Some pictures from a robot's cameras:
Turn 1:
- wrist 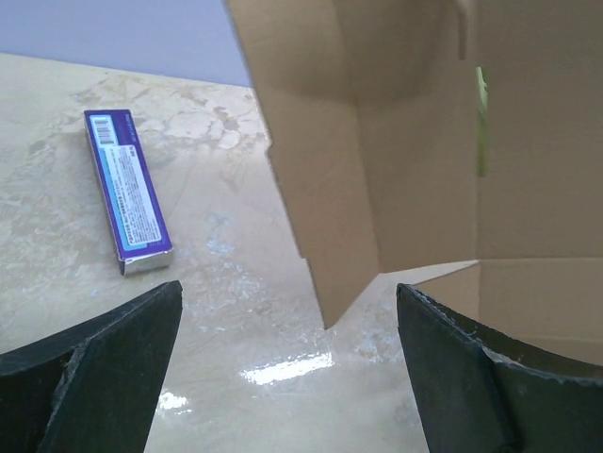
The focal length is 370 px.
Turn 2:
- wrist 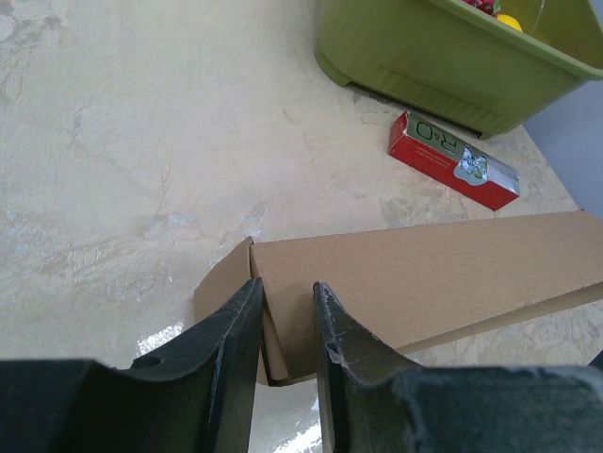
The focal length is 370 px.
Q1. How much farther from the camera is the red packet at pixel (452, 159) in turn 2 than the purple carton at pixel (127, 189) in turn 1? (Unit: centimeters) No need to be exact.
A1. 10 centimeters

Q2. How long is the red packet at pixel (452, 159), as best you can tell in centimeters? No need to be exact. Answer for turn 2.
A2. approx. 19 centimeters

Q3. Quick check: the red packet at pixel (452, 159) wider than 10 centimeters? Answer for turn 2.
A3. no

